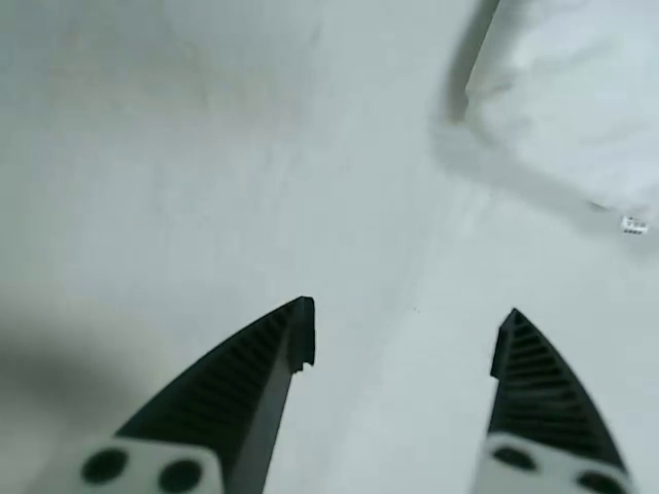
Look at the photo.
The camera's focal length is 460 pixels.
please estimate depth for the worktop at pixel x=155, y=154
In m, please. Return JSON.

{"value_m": 0.209}

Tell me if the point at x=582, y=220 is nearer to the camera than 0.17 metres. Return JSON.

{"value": false}

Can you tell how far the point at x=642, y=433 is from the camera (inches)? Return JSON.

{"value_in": 10.1}

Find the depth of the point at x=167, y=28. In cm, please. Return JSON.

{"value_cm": 20.0}

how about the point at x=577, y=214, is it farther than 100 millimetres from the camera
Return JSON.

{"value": true}

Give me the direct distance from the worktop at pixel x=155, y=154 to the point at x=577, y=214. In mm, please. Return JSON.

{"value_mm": 202}

